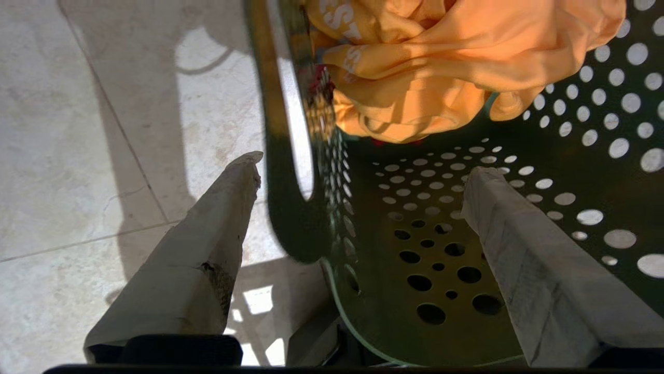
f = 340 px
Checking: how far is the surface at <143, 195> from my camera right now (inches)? 20 inches.
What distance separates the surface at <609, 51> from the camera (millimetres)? 265 millimetres.
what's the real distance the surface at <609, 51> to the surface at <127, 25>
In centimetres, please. 52 centimetres.
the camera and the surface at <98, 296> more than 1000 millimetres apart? Nope.
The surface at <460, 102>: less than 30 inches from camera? Yep.
